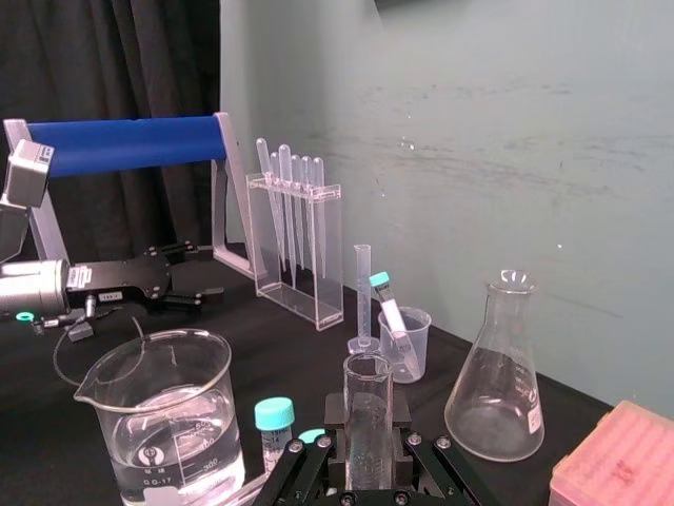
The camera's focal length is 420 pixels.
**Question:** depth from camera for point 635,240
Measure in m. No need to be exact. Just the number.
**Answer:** 0.58

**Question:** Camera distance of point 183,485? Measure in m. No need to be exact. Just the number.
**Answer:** 0.27

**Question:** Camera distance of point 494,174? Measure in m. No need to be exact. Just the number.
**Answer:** 0.72

